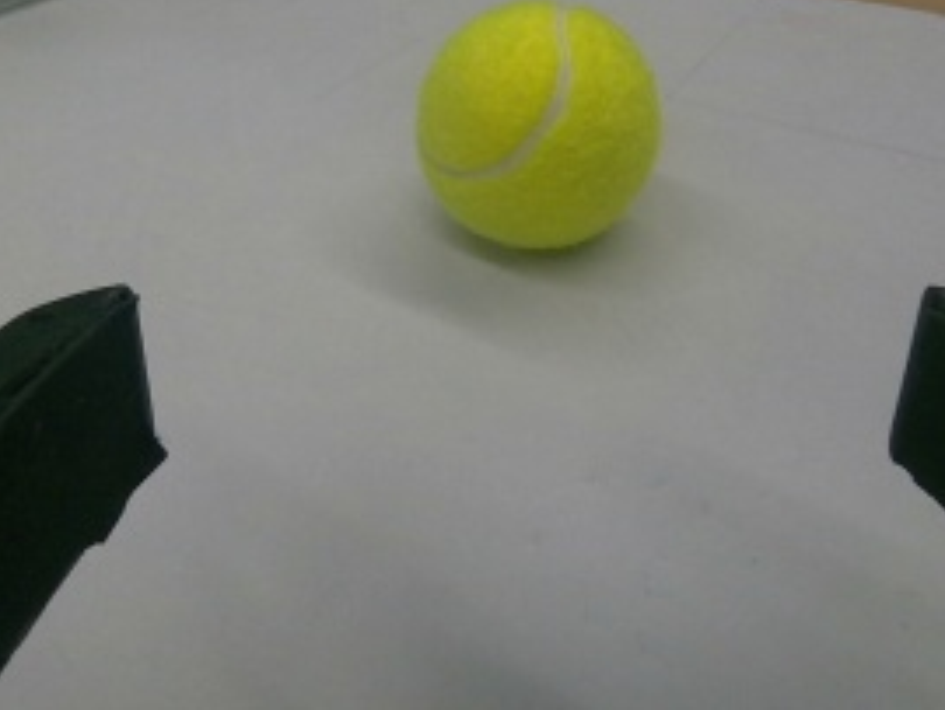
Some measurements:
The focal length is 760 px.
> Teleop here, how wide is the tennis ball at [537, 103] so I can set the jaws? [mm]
About 61 mm
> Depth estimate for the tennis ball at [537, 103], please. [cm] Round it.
About 18 cm
